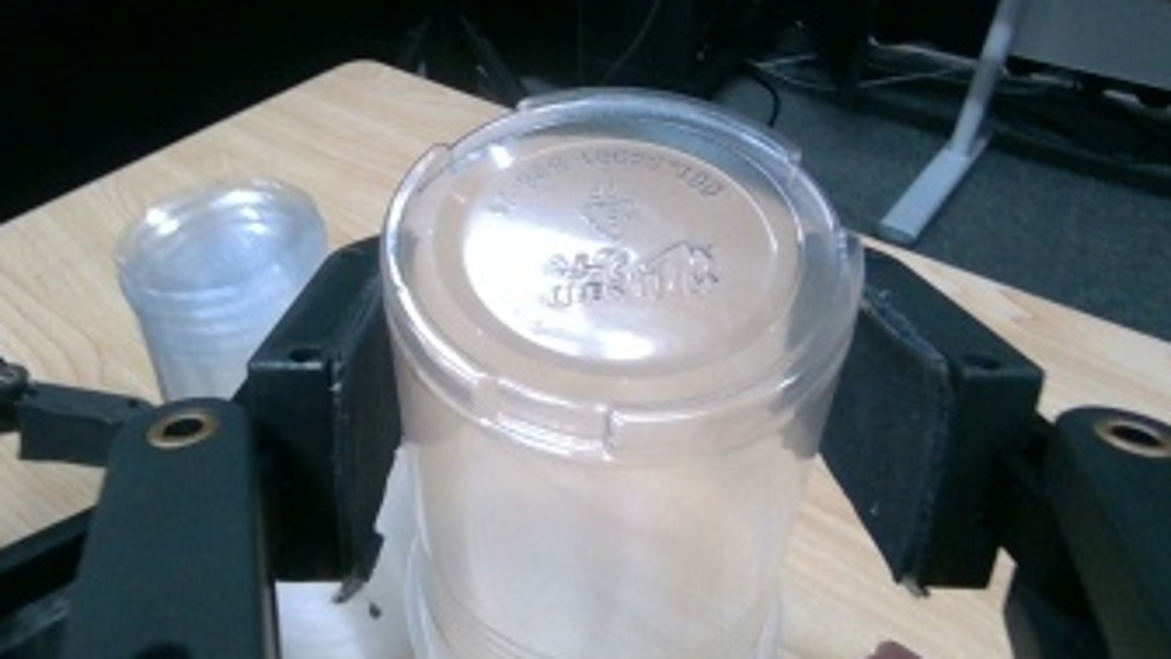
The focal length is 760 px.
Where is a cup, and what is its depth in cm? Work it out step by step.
Pixel: (217, 252)
Edge pixels: (138, 320), (324, 251)
Apparent size = sqrt((324 - 138)^2 + (320 - 251)^2) = 198 px
Actual size ≈ 4.6 cm
Distance = focal length * actual size / apparent size = 760 * 4.6 / 198 = 17.7 cm
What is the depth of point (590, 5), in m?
1.569
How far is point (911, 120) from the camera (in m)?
1.768
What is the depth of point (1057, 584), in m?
0.063
